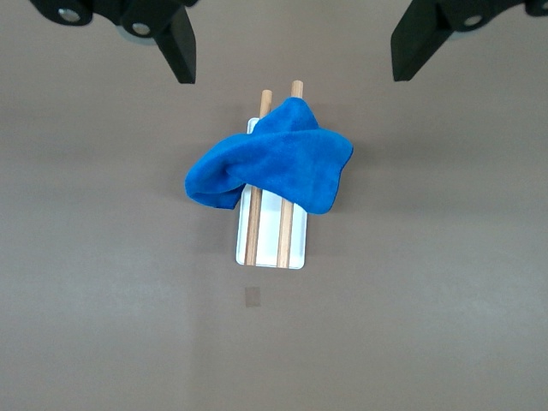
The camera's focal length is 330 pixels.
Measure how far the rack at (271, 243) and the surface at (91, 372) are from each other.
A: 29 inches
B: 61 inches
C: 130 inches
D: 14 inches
D

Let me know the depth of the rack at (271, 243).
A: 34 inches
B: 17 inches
B

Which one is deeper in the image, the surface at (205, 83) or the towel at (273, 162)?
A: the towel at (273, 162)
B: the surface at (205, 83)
B

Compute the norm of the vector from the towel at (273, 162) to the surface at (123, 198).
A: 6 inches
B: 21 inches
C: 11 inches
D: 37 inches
C

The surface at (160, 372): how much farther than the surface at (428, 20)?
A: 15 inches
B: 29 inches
A

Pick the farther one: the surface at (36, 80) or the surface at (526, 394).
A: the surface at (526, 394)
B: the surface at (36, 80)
B

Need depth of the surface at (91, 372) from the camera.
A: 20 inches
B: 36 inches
A

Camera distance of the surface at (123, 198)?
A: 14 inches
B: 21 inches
B

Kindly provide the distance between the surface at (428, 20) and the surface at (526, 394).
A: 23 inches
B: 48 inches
A

